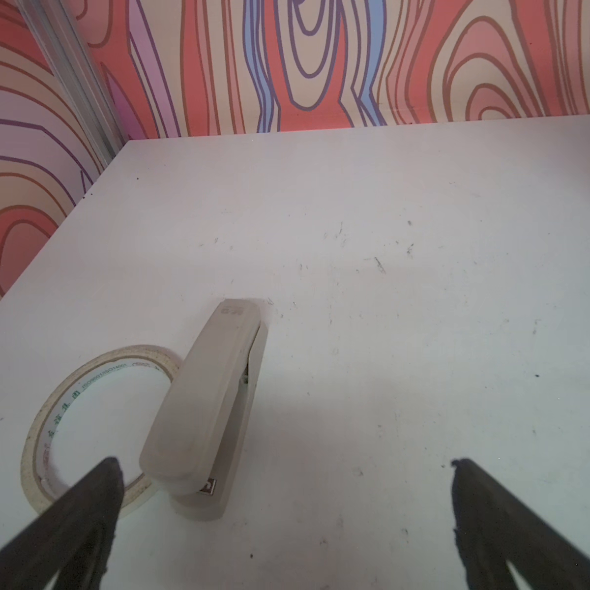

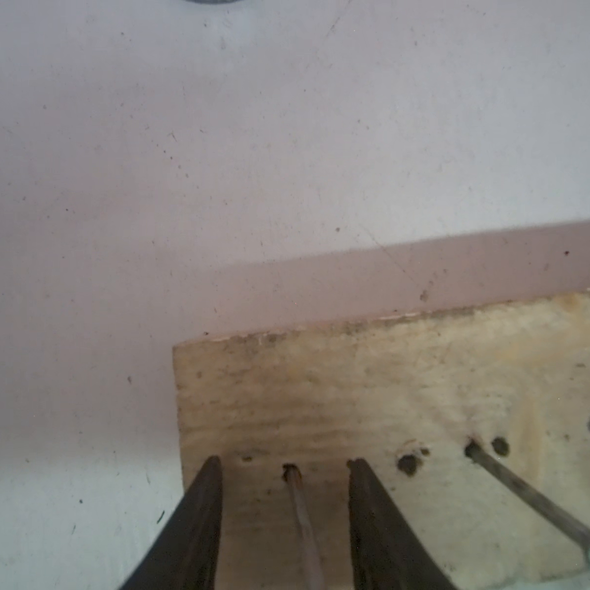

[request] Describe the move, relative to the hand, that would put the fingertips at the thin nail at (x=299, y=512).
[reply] 0.4 cm to the right, then 0.4 cm down, then 0.7 cm back
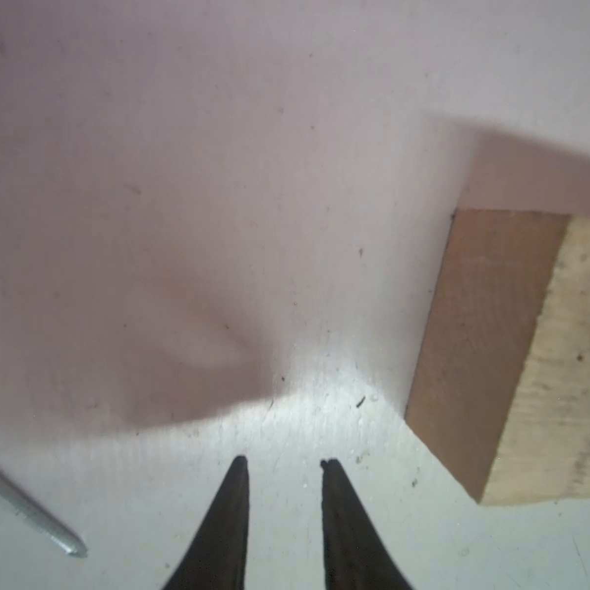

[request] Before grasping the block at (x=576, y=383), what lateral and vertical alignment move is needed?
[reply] 8.3 cm to the right, then 2.3 cm up
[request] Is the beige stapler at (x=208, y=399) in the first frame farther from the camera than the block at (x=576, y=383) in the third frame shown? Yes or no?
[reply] yes
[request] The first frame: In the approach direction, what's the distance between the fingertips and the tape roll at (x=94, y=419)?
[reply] 8.1 cm
